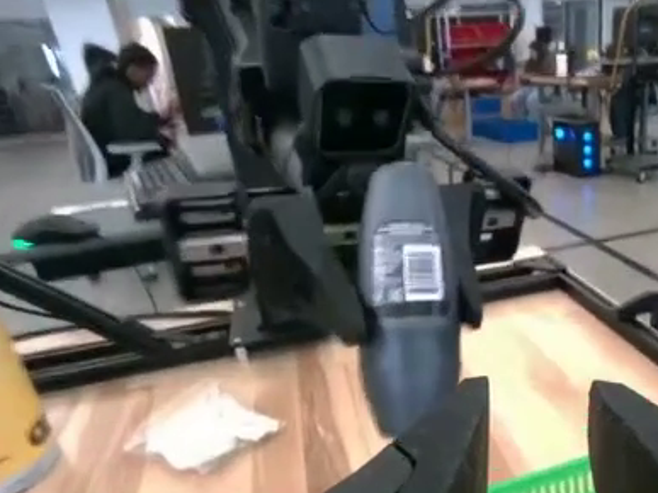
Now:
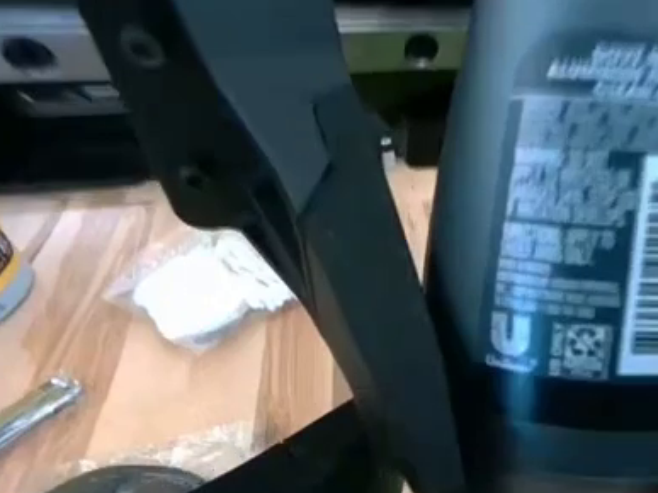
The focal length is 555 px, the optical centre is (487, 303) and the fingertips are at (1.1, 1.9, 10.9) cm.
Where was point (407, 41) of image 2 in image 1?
[345, 234]
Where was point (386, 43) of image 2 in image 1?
[339, 235]
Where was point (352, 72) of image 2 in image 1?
[330, 245]
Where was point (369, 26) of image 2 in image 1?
[333, 230]
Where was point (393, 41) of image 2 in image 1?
[341, 234]
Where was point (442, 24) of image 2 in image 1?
[353, 227]
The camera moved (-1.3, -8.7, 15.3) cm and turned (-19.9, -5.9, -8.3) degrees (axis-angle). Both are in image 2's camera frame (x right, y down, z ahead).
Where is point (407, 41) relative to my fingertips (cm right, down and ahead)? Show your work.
Match in image 1: (345, 234)
Lens distortion: small, but the point shifts too little to triangulate reliably
Depth by eye ~ 9.9 cm
Right of the camera = (x - centre x) * depth / focal length = (407 - 487) * 9.9 / 555 = -1.4 cm
Down from the camera = (y - centre y) * depth / focal length = (41 - 303) * 9.9 / 555 = -4.7 cm
Offset = (right, down, depth) - fingertips = (-1.4, -4.7, 9.9) - (1.1, 1.9, 10.9) = (-2.5, -6.6, -1.0) cm
Would closing now pinch that exact spot? no
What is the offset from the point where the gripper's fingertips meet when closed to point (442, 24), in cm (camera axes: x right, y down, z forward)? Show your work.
Match in image 1: (353, 227)
Lens distortion: small, but the point shifts too little to triangulate reliably
Depth by eye ~ 9.9 cm
Right of the camera = (x - centre x) * depth / focal length = (442 - 487) * 9.9 / 555 = -0.8 cm
Down from the camera = (y - centre y) * depth / focal length = (24 - 303) * 9.9 / 555 = -5.0 cm
Offset = (right, down, depth) - fingertips = (-0.8, -5.0, 9.9) - (1.1, 1.9, 10.9) = (-1.9, -6.9, -1.0) cm
Would closing now pinch that exact spot? no
